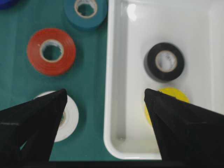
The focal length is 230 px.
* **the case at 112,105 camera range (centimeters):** 34
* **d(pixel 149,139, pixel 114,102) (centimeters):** 9
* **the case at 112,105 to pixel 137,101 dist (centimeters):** 6
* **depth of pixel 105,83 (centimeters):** 38
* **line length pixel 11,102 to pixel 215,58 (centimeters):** 36
